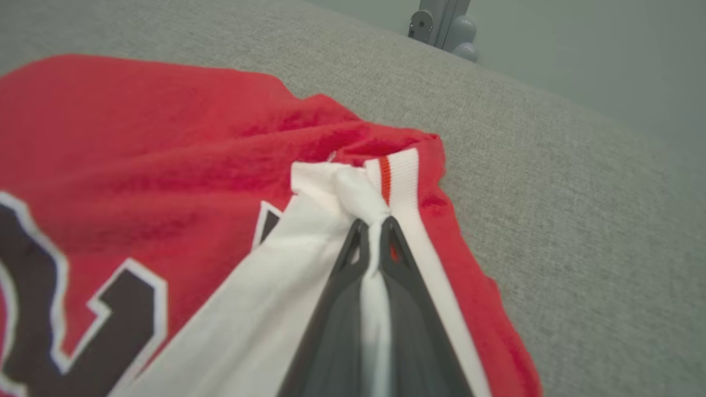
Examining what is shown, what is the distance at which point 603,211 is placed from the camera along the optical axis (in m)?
0.15

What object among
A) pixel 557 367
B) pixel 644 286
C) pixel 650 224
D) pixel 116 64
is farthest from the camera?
pixel 116 64

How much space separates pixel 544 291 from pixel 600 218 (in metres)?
0.06

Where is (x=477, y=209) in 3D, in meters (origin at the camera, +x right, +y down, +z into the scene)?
(0.058, 0.005, 0.137)

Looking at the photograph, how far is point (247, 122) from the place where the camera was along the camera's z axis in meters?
0.15

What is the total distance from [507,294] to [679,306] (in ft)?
0.28

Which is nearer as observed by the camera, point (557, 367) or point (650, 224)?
point (557, 367)

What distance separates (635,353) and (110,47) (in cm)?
30.2

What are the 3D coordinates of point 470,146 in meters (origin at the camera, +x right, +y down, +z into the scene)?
(0.064, -0.028, 0.159)

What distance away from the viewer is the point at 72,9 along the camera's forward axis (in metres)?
0.20

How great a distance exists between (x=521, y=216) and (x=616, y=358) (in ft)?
0.21

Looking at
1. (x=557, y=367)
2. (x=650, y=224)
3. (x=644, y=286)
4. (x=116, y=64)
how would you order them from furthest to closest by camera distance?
(x=116, y=64) → (x=650, y=224) → (x=644, y=286) → (x=557, y=367)

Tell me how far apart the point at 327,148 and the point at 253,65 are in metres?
0.08

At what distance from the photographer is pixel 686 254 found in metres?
0.14

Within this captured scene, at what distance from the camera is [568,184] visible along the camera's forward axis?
6.00 inches

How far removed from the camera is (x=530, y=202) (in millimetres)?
145

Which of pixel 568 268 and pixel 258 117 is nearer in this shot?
pixel 568 268

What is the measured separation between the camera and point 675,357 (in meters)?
0.11

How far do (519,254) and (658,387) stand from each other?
6.8 cm

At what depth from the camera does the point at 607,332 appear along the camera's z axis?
0.11 metres

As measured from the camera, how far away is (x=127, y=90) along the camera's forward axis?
0.513ft

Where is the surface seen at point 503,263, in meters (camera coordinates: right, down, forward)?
(0.064, 0.027, 0.123)

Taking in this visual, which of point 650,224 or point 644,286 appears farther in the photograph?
point 650,224
